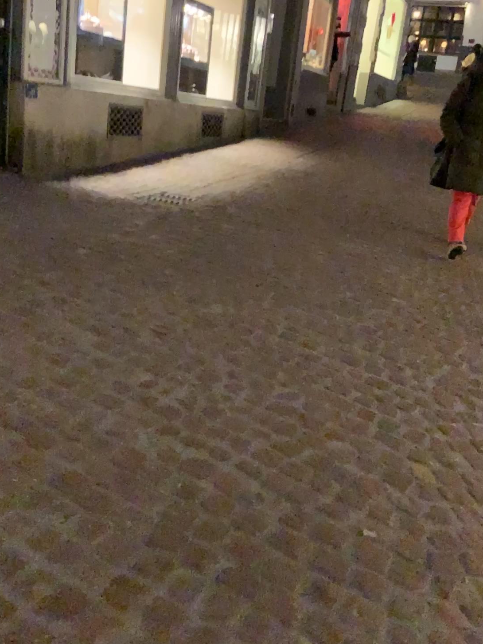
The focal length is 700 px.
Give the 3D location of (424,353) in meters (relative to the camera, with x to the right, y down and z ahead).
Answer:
(0.90, 0.16, 3.45)

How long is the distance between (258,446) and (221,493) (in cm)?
32

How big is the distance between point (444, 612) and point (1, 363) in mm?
1713

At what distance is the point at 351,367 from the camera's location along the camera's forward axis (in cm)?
314

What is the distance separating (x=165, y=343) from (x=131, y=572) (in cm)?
142

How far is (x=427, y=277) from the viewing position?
189 inches

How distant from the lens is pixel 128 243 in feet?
14.3

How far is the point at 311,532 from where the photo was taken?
1996 millimetres

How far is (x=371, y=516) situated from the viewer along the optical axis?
6.95 ft

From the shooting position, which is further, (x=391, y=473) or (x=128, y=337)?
(x=128, y=337)

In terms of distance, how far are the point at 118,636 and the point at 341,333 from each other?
219 cm

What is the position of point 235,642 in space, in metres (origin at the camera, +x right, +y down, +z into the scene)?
(-0.01, 0.71, 1.59)

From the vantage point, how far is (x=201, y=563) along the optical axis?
1.80 meters

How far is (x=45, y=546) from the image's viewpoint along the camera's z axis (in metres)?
1.75

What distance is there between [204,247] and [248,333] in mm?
1390

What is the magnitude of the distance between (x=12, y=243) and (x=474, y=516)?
2.93 metres

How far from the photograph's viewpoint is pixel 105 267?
153 inches

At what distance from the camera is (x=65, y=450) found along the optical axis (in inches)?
85.1

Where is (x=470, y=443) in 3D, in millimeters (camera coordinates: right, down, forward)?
(873, 461, 2679)
